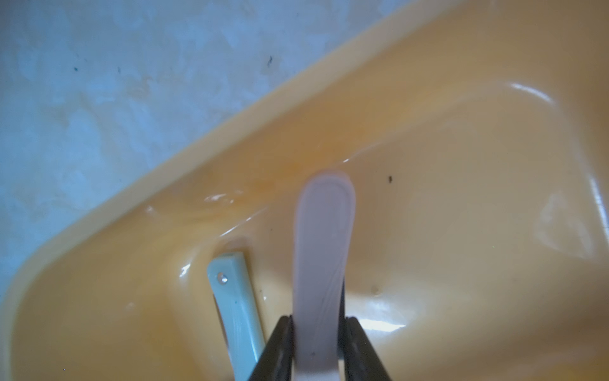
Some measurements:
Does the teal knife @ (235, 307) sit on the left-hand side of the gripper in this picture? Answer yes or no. yes
